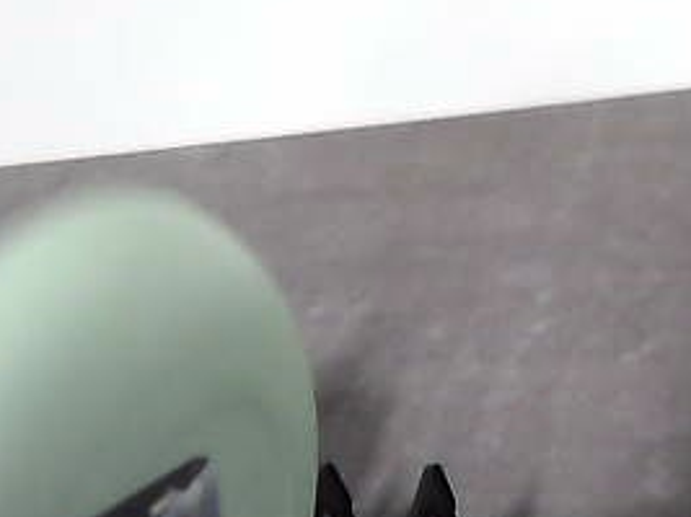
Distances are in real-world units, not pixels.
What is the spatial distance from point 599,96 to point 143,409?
53.9 centimetres

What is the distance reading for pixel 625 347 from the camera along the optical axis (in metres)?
0.628

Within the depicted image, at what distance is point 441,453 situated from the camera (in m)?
0.622

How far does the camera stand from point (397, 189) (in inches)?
32.67

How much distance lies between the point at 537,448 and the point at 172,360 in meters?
0.271

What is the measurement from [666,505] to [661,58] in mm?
368

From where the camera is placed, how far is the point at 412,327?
0.709m

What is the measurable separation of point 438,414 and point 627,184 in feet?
0.682

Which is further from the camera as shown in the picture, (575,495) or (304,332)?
(304,332)

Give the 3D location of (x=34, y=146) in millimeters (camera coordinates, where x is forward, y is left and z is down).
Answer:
(1055, 266, -98)

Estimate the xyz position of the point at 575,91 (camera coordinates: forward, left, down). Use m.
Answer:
(0.836, -0.167, -0.122)

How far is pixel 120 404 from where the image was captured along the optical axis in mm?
376

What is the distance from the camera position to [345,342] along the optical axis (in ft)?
2.366

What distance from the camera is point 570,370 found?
630 mm

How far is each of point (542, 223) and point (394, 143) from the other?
0.178m

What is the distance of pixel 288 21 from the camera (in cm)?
88.3

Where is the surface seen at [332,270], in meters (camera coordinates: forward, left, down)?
(0.782, 0.008, 0.008)

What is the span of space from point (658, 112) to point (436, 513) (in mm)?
389

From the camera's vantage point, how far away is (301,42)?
0.891 meters
